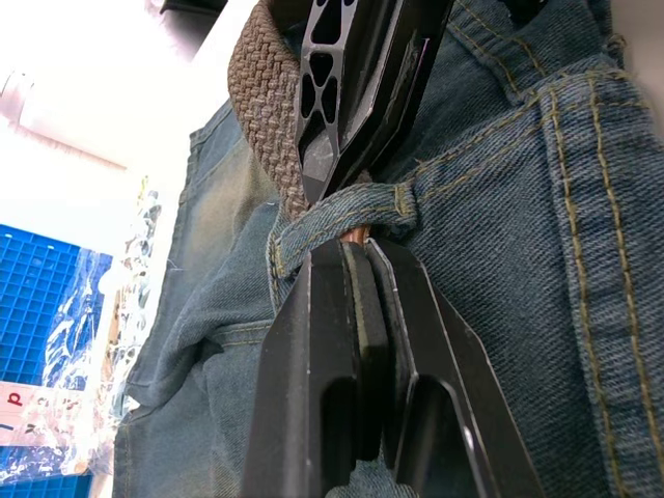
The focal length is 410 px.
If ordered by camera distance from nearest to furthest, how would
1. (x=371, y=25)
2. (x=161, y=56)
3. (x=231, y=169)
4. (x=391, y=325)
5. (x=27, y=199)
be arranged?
1. (x=391, y=325)
2. (x=371, y=25)
3. (x=231, y=169)
4. (x=27, y=199)
5. (x=161, y=56)

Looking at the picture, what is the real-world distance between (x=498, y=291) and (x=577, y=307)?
0.016 meters

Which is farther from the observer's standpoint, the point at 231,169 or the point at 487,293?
the point at 231,169

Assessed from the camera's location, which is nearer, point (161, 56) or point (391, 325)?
point (391, 325)

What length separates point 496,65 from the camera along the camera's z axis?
11.8 cm

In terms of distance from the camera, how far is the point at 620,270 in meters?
0.071

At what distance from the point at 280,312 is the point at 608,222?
2.42 inches

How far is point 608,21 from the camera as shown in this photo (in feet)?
0.374

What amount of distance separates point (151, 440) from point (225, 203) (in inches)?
6.37

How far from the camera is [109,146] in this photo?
1.943 feet

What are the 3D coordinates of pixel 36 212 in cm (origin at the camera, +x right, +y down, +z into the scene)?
(-38.2, -4.7, 52.8)

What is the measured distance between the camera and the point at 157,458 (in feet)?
0.810

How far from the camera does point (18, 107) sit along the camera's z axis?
565mm

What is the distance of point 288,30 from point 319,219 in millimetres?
84

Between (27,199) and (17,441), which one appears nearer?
(17,441)

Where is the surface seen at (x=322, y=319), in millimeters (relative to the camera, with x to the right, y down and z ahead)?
(-1, 11, 62)

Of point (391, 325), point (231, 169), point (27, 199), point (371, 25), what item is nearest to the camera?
point (391, 325)

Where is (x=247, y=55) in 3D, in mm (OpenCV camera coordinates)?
(-29, -67, 142)

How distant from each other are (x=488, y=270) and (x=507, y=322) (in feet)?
0.040

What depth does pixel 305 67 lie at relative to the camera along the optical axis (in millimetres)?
106

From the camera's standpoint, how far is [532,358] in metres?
0.078

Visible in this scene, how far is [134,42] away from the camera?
757 millimetres

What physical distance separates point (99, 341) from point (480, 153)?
47.5cm
